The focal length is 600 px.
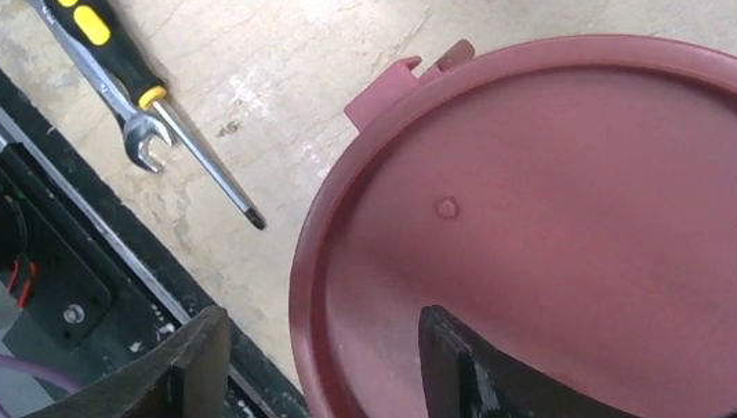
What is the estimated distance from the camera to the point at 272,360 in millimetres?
380

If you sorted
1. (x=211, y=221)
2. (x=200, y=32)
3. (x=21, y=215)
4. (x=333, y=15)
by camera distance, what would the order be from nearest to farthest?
(x=333, y=15)
(x=200, y=32)
(x=211, y=221)
(x=21, y=215)

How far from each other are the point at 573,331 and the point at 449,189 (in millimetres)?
49

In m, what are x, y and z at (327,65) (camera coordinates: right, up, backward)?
(-0.023, 0.077, -0.324)

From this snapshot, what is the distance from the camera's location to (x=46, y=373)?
0.42 m

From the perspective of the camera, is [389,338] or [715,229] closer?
[715,229]

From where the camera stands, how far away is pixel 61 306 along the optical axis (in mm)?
408

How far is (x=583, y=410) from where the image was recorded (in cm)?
8.1

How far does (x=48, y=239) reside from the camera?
39.6 cm

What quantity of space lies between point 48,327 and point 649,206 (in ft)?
1.35

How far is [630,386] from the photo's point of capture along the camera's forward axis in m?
0.16

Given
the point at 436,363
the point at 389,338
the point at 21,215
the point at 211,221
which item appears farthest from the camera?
the point at 21,215

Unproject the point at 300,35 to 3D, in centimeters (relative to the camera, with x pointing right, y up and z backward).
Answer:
(-3.8, 9.4, -32.5)

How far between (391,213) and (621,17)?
0.18 meters

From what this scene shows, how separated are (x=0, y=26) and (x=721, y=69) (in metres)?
0.41

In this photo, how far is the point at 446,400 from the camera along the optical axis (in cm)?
12.1

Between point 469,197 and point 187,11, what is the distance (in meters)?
0.25

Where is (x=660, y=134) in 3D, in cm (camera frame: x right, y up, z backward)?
(6.7, 1.7, -14.1)

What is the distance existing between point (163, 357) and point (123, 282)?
12.62 inches

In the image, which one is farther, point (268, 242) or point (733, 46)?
point (268, 242)

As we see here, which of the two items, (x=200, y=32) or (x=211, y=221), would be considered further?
(x=211, y=221)

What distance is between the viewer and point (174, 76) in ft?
1.16

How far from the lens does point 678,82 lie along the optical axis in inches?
5.42
